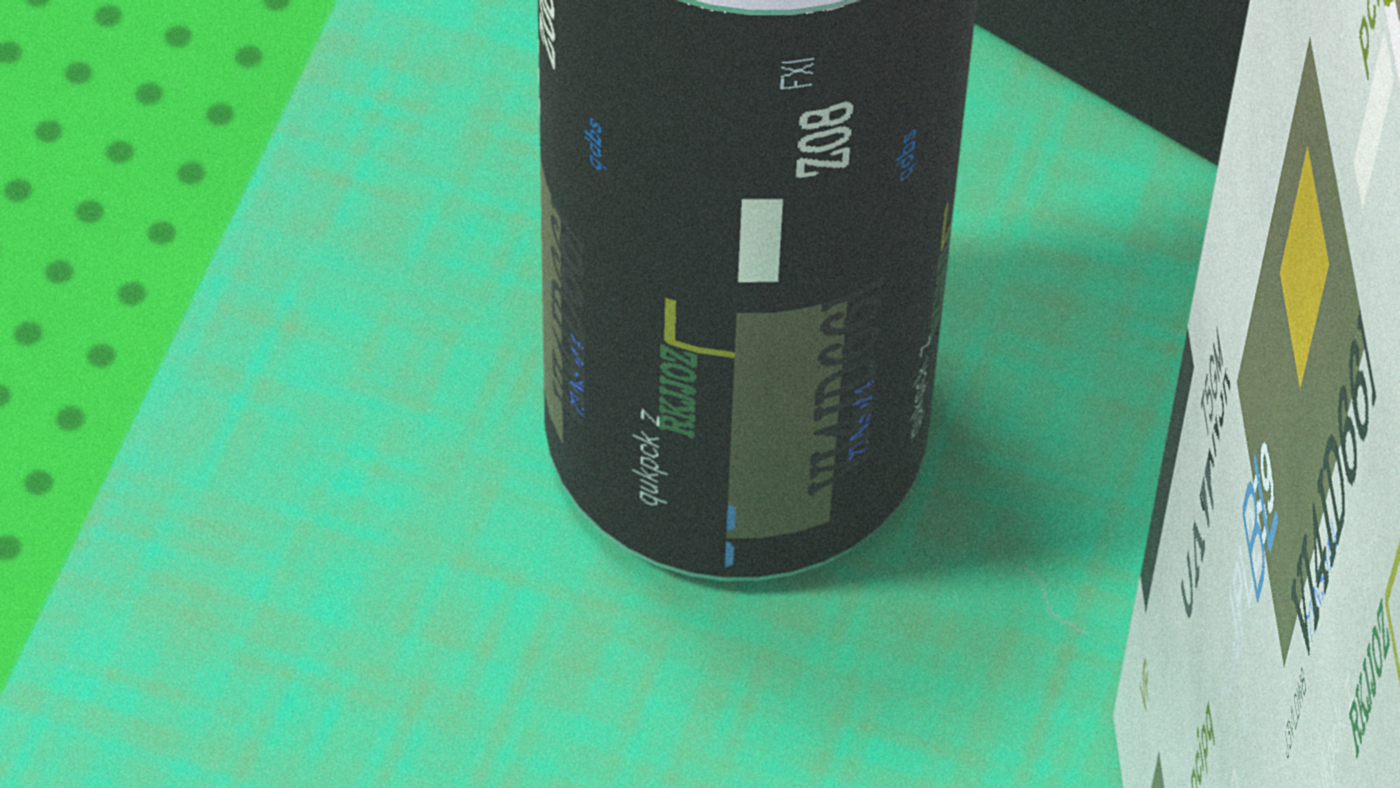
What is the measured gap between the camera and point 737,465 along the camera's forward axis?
1.998 feet

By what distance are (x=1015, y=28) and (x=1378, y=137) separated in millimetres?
252

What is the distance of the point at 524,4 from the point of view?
0.691 m

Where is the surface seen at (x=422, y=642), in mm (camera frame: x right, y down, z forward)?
(-37, 33, 632)

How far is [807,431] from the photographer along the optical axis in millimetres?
604

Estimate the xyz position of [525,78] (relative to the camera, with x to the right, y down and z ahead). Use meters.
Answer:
(-0.025, -0.046, 0.684)

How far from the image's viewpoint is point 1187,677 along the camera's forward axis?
1.847 feet

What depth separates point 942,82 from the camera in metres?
0.559

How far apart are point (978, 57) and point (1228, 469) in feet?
0.566

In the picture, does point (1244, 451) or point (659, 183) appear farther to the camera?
point (659, 183)

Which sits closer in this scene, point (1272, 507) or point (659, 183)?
point (1272, 507)

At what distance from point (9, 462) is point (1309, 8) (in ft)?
3.243

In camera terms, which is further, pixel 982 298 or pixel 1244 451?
pixel 982 298

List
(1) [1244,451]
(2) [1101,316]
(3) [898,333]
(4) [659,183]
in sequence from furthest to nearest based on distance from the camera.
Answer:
1. (2) [1101,316]
2. (3) [898,333]
3. (4) [659,183]
4. (1) [1244,451]

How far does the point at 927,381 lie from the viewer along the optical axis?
0.623 meters

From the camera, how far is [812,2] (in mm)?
528

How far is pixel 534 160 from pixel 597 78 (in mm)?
124

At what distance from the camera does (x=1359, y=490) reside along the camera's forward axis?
45.2cm

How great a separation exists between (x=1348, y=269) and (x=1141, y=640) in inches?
6.02

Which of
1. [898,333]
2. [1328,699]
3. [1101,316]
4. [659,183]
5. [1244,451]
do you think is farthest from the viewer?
[1101,316]

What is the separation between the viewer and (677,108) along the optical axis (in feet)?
1.793

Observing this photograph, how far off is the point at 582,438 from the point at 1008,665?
6.5 cm

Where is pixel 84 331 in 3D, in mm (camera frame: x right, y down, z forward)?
(-189, -19, 1440)
